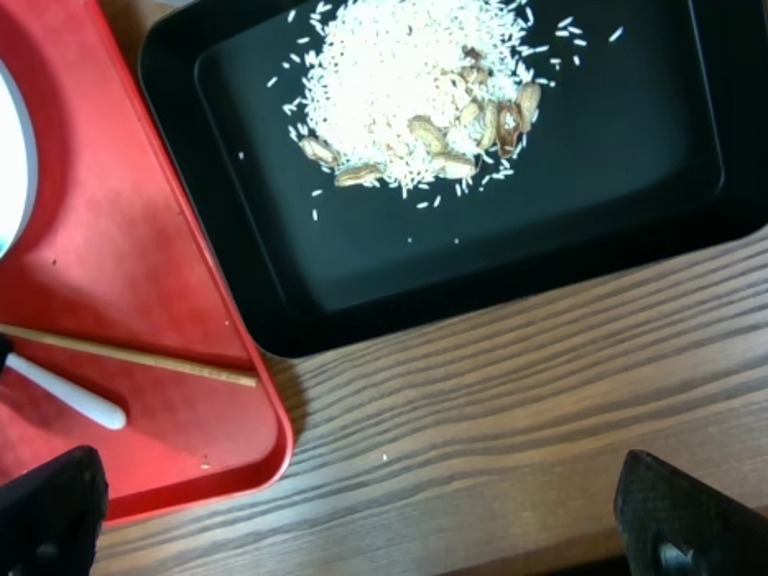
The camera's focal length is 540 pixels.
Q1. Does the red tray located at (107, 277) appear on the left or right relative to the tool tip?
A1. That's left.

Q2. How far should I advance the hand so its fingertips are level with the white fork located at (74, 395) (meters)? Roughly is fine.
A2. 0.23 m.

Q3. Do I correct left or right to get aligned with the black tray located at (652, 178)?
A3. That's right.

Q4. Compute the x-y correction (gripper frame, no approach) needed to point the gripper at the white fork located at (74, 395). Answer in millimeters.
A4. To center the white fork located at (74, 395) on the tool axis, the gripper moves 202 mm to the left and 159 mm down.

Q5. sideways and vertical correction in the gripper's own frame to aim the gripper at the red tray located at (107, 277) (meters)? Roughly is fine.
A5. Aligning the claw with the red tray located at (107, 277) in gripper coordinates takes 0.17 m to the left and 0.07 m down.

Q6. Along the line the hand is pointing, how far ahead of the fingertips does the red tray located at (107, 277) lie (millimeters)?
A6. Something like 244 mm.

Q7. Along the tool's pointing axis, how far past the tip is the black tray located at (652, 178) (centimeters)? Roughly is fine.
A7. About 20 cm.

